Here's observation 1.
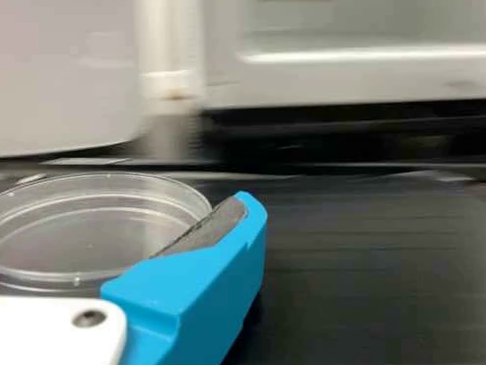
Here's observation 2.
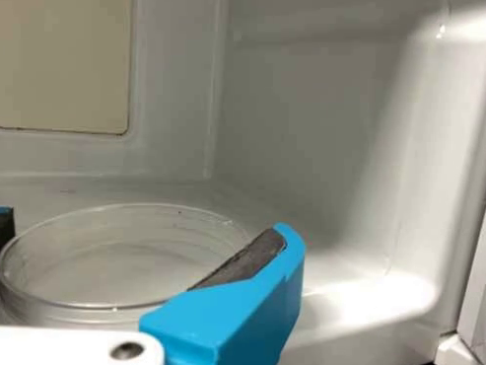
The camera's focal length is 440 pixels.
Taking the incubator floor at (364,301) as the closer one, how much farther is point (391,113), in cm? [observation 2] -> 3.1
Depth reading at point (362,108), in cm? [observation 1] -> 32.4
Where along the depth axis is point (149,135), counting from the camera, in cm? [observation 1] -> 36.1
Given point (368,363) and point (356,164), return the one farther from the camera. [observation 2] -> point (356,164)
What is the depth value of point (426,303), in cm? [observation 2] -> 20.4
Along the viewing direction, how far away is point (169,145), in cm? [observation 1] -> 34.4
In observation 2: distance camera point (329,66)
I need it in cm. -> 27.7
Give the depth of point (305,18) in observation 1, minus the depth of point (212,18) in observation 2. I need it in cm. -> 17.6
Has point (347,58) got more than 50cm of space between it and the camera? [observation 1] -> no
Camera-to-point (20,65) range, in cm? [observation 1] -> 29.3
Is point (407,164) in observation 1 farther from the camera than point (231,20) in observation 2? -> no
